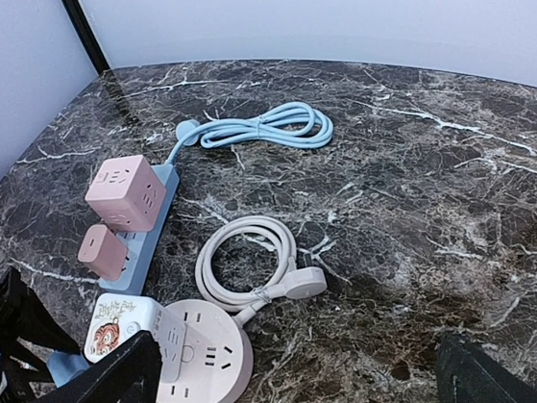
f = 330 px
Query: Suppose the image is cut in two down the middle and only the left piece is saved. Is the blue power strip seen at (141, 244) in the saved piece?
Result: yes
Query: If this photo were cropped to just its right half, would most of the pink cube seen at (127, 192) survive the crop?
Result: no
